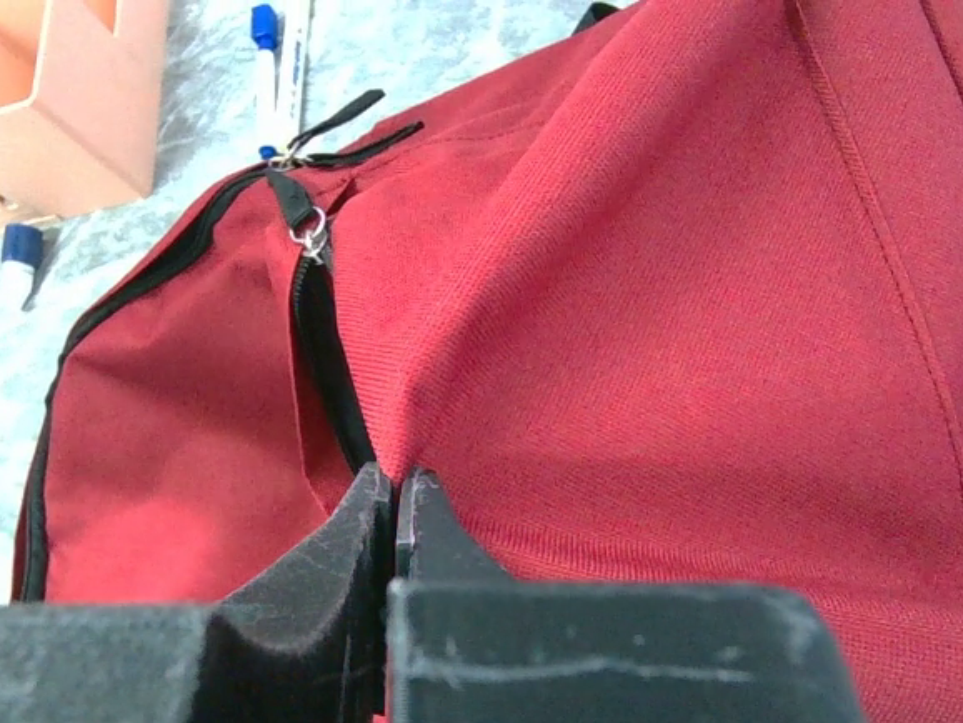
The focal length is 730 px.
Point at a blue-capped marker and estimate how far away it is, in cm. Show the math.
Position in the image: (24, 245)
Edge pixels: (21, 297), (25, 225)
Size in pixels = sqrt((25 - 21)^2 + (297 - 225)^2) = 72 px
Real size ≈ 4.3 cm
Depth = focal length * real size / size in pixels = 730 * 4.3 / 72 = 43.6 cm
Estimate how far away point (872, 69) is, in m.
0.198
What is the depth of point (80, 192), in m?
0.418
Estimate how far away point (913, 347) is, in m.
0.186
